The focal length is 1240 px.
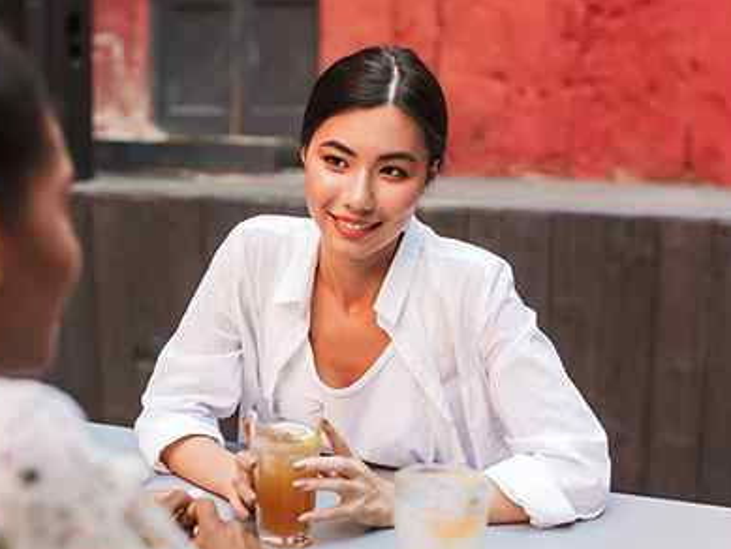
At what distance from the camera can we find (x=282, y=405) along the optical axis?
208 centimetres

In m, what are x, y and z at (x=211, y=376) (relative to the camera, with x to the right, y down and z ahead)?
(-0.26, 0.17, 2.05)

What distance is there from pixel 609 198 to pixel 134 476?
2934 millimetres

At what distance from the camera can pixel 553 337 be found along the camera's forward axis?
339cm

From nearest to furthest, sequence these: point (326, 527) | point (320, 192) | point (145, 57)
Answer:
point (326, 527), point (320, 192), point (145, 57)

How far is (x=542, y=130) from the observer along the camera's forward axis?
4.07 metres

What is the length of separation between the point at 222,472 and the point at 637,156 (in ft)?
8.33

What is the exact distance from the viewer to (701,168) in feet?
12.8

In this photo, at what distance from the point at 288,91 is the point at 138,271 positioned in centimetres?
183

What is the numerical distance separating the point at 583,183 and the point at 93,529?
3.38 metres

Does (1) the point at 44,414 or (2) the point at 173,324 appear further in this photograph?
(2) the point at 173,324

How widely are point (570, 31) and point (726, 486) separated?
152 centimetres

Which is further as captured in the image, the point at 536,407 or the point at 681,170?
the point at 681,170

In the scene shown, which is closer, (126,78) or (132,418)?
(132,418)

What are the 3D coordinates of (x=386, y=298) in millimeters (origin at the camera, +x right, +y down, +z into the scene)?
(34, 39, 2041)

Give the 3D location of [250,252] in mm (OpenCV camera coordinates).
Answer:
(-198, -37, 2136)

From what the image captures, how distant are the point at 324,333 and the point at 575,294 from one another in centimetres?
139

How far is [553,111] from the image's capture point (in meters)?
4.04

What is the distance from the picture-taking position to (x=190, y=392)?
2019 millimetres

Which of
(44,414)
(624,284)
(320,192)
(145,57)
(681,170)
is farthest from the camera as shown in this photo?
(145,57)

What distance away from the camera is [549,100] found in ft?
13.3

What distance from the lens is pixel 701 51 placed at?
12.6 feet

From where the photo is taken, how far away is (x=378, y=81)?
1.95 metres
